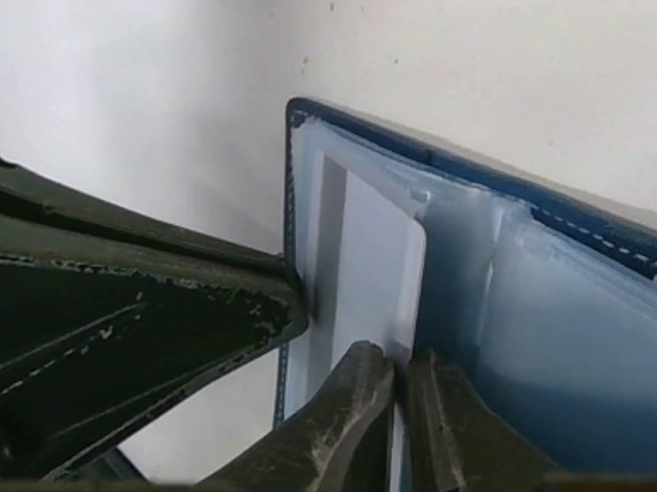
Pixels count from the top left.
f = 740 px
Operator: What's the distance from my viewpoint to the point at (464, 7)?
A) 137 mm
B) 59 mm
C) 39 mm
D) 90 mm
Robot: A)
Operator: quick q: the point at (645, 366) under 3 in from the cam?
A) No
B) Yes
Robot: A)
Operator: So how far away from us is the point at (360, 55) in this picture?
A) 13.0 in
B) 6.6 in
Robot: B)
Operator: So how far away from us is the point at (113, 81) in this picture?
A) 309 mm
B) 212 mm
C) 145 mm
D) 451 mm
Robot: A)
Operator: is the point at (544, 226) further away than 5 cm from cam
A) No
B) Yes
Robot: B)
